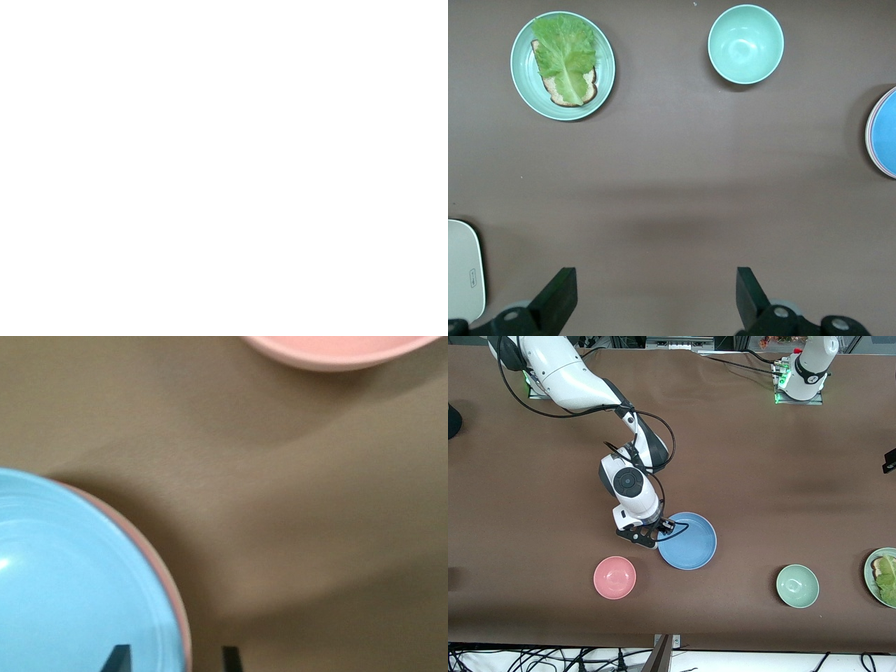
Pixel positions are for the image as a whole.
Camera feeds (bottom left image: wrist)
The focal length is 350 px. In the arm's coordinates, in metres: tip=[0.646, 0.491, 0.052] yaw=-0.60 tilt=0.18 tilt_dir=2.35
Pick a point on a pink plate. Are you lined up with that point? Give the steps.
Pink plate: pixel (180, 619)
Spot straight below the gripper: (184, 655)
Error right in the image ≈ -0.003 m
Error up in the image ≈ 0.016 m
Image right, in the arm's axes = (cos(yaw), sin(yaw)) = (cos(-0.60), sin(-0.60)) = (0.825, -0.565)
Image up, in the arm's axes = (-sin(yaw), cos(yaw)) = (0.565, 0.825)
Move = error right × image right + error up × image up = -0.003 × (0.825, -0.565) + 0.016 × (0.565, 0.825) = (0.007, 0.015) m
Target = tip + move = (0.646, 0.491) + (0.007, 0.015) = (0.653, 0.506) m
Length of the move = √(0.007² + 0.015²) = 0.017 m
Lined up (within 0.02 m)? 0.017 < 0.02, so yes
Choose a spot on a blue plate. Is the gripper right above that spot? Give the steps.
Blue plate: pixel (26, 591)
Spot straight below the gripper: (184, 655)
Error right in the image ≈ -0.103 m
Error up in the image ≈ 0.024 m
Image right, in the arm's axes = (cos(yaw), sin(yaw)) = (cos(-0.60), sin(-0.60)) = (0.825, -0.565)
Image up, in the arm's axes = (-sin(yaw), cos(yaw)) = (0.565, 0.825)
Move = error right × image right + error up × image up = -0.103 × (0.825, -0.565) + 0.024 × (0.565, 0.825) = (-0.071, 0.078) m
Target = tip + move = (0.646, 0.491) + (-0.071, 0.078) = (0.575, 0.569) m
Length of the move = √((-0.071)² + 0.078²) = 0.105 m
Lined up (within 0.02 m)? 0.105 ≥ 0.02, so no
